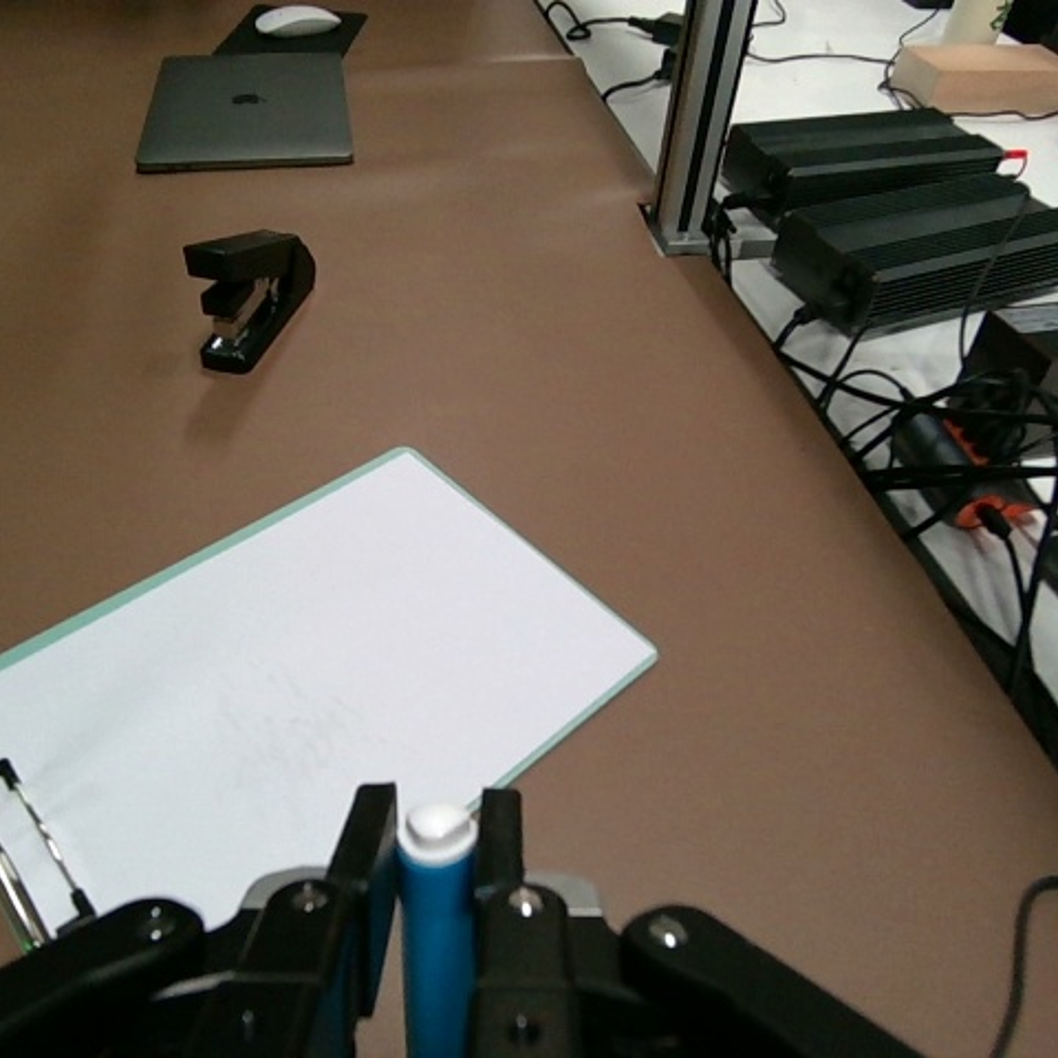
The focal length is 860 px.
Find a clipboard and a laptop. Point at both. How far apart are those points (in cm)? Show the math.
Clipboard: pixel (373, 633), depth ~ 45.3 cm
Laptop: pixel (270, 109), depth ~ 92.0 cm
Offset in the image plane ~ 54.5 cm
Depth offset = 92.0 - 45.3 = 46.7 cm
Straight-line distance = sqrt(offset in the image plane**2 + depth offset**2) = sqrt(54.5**2 + 46.7**2) = 71.8 cm
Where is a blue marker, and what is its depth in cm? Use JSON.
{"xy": [437, 832], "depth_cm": 13.8}
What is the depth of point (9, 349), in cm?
61.9
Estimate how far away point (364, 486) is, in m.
0.53
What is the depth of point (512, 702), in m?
0.43
